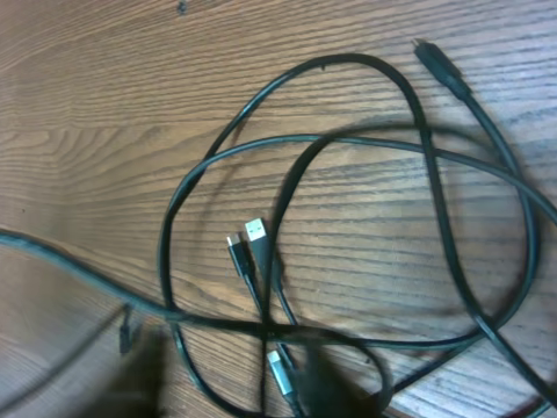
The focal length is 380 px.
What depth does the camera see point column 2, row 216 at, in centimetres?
I'd estimate 48.1 cm.
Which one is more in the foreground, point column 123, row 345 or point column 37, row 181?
Point column 123, row 345 is in front.
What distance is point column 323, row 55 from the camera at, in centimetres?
Point column 323, row 55 sits about 22.6 cm away.
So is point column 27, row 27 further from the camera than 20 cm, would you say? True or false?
True.
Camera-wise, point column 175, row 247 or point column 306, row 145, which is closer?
Point column 306, row 145 is nearer.
